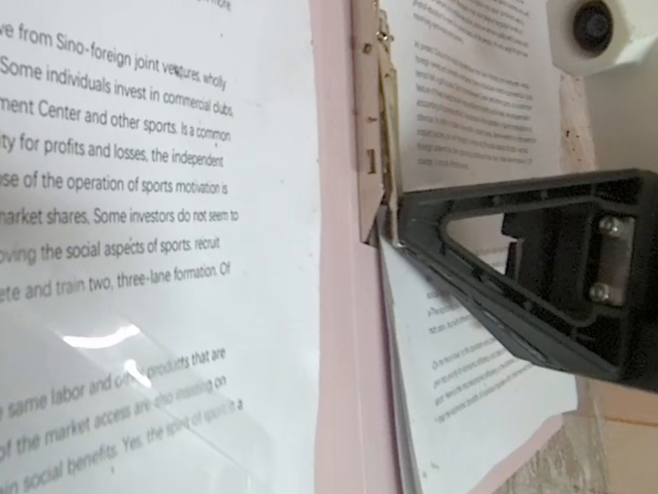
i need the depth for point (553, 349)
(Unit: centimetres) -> 25.2
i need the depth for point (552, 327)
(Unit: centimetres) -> 25.1
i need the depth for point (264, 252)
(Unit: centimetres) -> 18.0
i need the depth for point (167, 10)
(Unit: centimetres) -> 14.5
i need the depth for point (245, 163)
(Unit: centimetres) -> 17.2
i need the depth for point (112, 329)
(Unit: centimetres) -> 12.9
